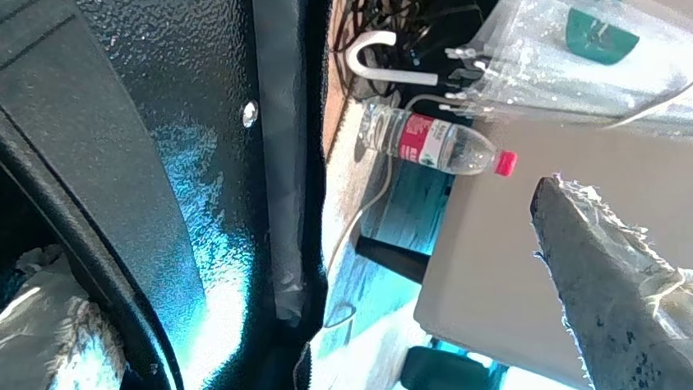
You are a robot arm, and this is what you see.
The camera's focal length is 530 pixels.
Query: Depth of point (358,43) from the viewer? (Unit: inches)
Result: 20.7 in.
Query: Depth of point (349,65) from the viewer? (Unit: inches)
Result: 21.1 in.
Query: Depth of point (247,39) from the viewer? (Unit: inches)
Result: 14.0 in.
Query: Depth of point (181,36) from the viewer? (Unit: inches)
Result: 11.7 in.
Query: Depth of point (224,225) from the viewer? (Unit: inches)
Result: 15.2 in.
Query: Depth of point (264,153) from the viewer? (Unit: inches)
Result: 15.9 in.
